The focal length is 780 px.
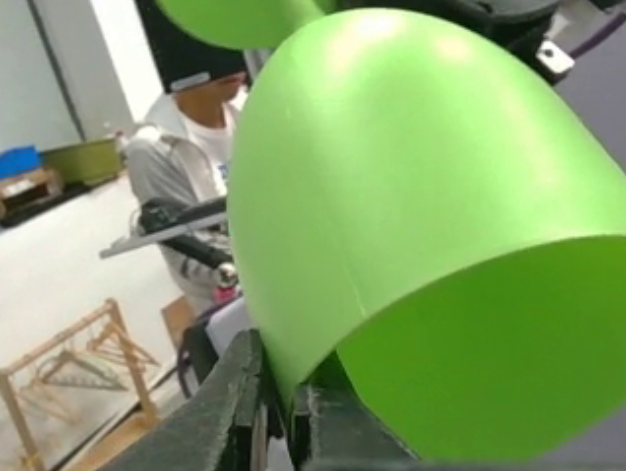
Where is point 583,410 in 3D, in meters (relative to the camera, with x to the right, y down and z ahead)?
(0.060, 0.039, 0.170)

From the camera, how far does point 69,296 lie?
306.3 centimetres

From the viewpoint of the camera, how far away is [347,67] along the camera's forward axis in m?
0.152

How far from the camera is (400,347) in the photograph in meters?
0.180

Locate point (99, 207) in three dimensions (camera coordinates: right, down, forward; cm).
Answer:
(-89.6, -11.4, 326.2)

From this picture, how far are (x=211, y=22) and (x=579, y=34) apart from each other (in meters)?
0.193

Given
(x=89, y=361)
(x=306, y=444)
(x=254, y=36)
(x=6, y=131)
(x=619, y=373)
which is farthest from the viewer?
(x=6, y=131)

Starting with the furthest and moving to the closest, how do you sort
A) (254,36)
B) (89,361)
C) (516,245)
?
(89,361)
(254,36)
(516,245)

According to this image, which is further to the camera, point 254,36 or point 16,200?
point 16,200

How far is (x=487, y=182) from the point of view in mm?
124

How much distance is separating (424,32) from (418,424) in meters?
0.085

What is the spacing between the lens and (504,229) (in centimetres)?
11.5

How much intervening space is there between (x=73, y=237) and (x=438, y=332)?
10.201ft

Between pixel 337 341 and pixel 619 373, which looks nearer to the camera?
pixel 337 341

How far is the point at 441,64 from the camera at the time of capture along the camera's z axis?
14.9 centimetres

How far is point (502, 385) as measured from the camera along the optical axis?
179mm

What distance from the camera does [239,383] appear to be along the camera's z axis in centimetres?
11.2

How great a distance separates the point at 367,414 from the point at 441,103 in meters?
0.064

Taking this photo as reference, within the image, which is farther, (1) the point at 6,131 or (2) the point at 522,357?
(1) the point at 6,131

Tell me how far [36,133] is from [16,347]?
103.8cm

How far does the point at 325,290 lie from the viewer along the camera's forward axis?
0.124 metres

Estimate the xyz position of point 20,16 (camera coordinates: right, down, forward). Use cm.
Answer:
(-127.6, -95.3, 340.2)

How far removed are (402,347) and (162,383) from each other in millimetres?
3297
